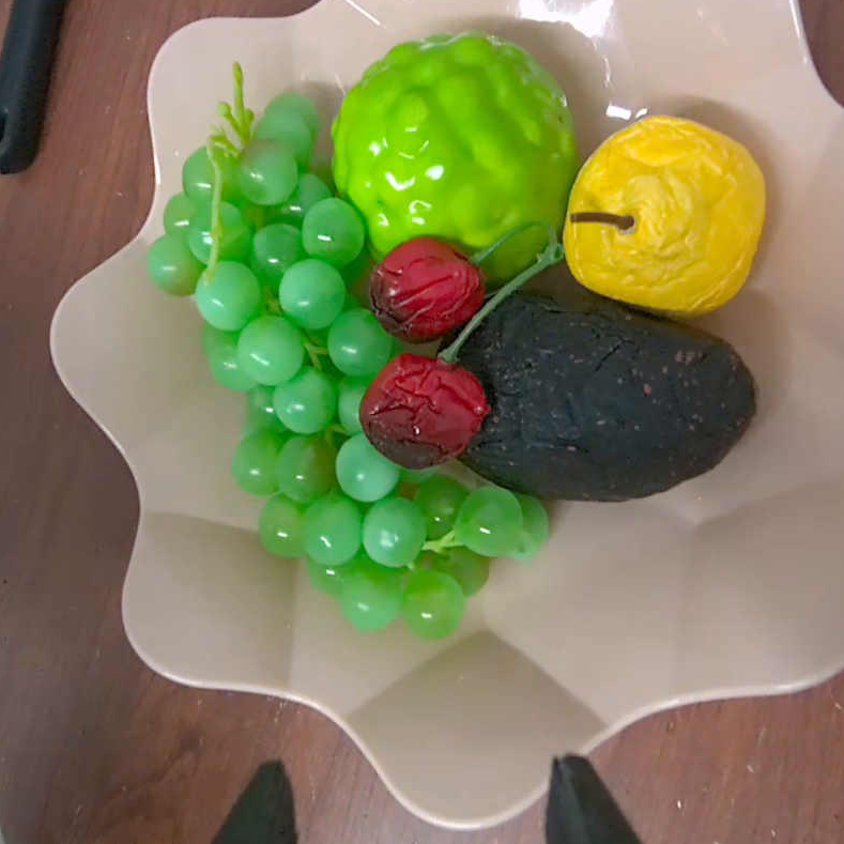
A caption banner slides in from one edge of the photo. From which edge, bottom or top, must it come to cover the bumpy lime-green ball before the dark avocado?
Top
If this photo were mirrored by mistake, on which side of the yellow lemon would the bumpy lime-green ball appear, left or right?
Right
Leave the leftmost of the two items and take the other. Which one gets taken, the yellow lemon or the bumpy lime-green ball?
The yellow lemon
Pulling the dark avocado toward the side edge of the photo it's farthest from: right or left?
Left
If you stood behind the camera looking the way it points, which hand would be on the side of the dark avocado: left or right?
Right
